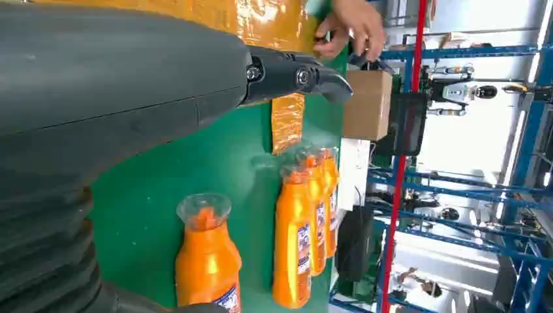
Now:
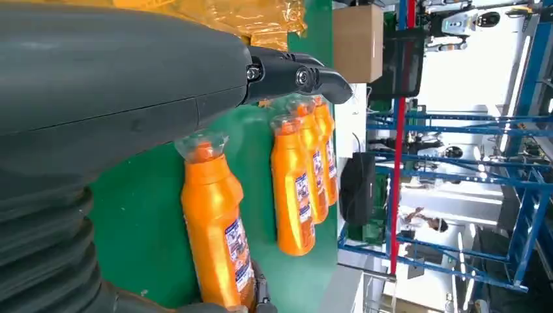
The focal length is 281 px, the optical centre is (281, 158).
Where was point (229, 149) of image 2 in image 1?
[237, 194]
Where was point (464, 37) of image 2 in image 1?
[464, 105]
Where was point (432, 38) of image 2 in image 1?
[433, 102]
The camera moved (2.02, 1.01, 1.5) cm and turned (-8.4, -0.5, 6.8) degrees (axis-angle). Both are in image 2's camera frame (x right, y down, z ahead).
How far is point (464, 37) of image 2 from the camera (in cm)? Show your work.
Same point in image 1: (464, 105)
Lens distortion: small
Without the rotation = (464, 105) rotated by (8.4, 0.5, -6.8) degrees = (466, 37)
Parallax in x = 466 - 464 = 2 px, too small to triangulate
Depth by eye ~ 301.2 cm
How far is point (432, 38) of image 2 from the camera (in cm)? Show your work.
Same point in image 1: (433, 102)
Lens distortion: small
Without the rotation = (433, 102) rotated by (8.4, 0.5, -6.8) degrees = (433, 38)
Parallax in x = 433 - 432 = 1 px, too small to triangulate
Depth by eye ~ 322.3 cm
